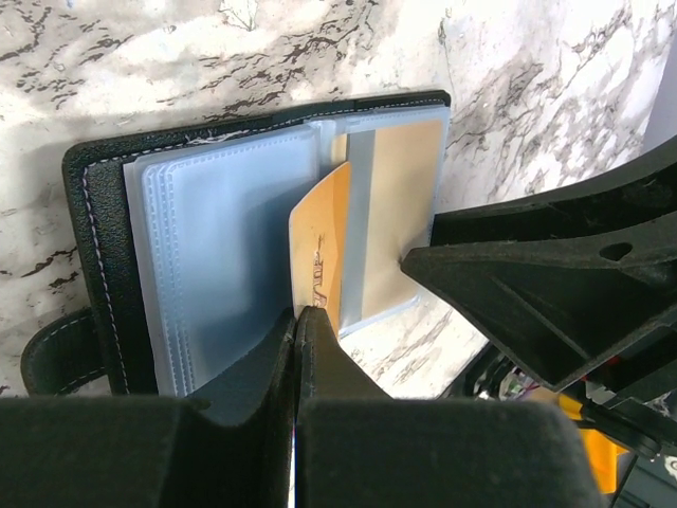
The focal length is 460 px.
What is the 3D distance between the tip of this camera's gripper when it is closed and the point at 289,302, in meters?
0.007

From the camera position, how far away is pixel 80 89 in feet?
0.329

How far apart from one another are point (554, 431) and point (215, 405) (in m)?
0.053

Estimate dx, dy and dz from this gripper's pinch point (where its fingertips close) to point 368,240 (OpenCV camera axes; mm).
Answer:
(24, -26, 35)

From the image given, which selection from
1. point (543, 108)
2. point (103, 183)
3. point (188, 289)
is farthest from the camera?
point (543, 108)

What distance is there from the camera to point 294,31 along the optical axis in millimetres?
136

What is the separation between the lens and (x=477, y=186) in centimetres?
26.1

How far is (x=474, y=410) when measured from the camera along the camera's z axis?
0.034m

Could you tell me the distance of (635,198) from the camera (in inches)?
7.04

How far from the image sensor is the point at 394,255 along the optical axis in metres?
0.200

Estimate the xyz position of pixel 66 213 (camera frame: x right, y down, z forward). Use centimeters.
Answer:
(-6.5, -1.0, 10.7)

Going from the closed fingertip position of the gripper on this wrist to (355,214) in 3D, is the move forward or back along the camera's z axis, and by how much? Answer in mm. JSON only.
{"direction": "forward", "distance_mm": 24}

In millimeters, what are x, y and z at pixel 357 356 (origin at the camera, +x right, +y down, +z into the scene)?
(9, 51, 231)

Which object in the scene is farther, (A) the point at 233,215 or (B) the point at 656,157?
(B) the point at 656,157

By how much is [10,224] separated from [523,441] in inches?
4.36

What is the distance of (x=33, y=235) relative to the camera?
103 millimetres

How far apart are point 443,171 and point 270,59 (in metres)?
0.120

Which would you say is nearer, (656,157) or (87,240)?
(87,240)

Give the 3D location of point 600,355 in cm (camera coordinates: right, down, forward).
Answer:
(9.5, 3.7, 16.9)

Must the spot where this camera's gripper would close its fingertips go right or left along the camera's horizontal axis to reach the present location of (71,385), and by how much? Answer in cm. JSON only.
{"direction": "left", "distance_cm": 5.6}

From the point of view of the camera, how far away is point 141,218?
10.3 cm

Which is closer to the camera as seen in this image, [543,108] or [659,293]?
[659,293]

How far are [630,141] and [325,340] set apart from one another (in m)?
0.499

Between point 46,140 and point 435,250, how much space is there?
14.3 centimetres

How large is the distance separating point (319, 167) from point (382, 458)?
125 millimetres

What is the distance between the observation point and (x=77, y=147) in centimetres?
9.8

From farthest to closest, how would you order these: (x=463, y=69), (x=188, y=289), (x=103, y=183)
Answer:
1. (x=463, y=69)
2. (x=188, y=289)
3. (x=103, y=183)
